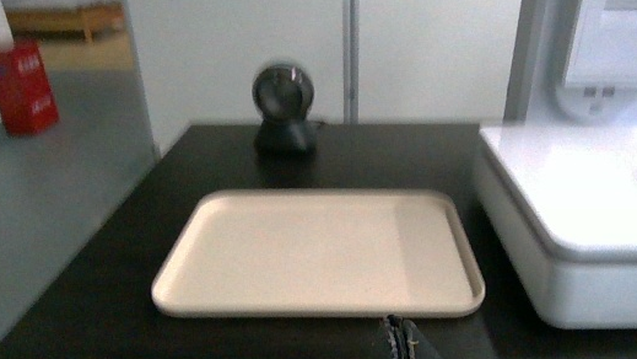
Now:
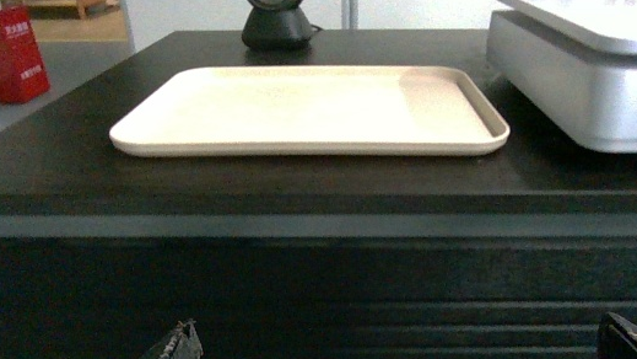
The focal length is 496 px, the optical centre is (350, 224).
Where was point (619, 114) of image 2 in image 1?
[569, 303]
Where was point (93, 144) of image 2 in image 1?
[135, 292]
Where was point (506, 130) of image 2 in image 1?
[482, 290]
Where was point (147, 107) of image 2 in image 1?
[178, 250]
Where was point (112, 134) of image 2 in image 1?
[153, 293]
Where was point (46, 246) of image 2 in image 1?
out of view
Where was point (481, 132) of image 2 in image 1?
[462, 287]
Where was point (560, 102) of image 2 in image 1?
[526, 273]
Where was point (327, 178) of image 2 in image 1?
[333, 346]
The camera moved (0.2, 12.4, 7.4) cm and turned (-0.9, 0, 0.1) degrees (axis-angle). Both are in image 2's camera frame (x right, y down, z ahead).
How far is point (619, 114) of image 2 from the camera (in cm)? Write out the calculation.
Same point in image 1: (569, 303)
Lens distortion: small
Corrected for the turn = (569, 303) rotated by (0.9, 0, -0.1) degrees = (569, 295)
Shift in y = 295 - 114 = 181 px
Pixels from centre = 295 - 224 = 71 px
Depth = (focal length * move down - pixels from centre * move ahead) / shift = (496 * 12.4 - 71 * 7.4) / 181 = (6150.4 - 525.4) / 181 = 5625 / 181 = 31.1 cm
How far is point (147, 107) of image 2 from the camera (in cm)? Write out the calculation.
Same point in image 1: (178, 250)
Lens distortion: small
Corrected for the turn = (178, 250) rotated by (0.9, 0, -0.1) degrees = (178, 242)
Shift in y = 242 - 107 = 135 px
Pixels from centre = 242 - 224 = 18 px
Depth = (focal length * move down - pixels from centre * move ahead) / shift = (496 * 12.4 - 18 * 7.4) / 135 = (6150.4 - 133.2) / 135 = 6017.2 / 135 = 44.6 cm
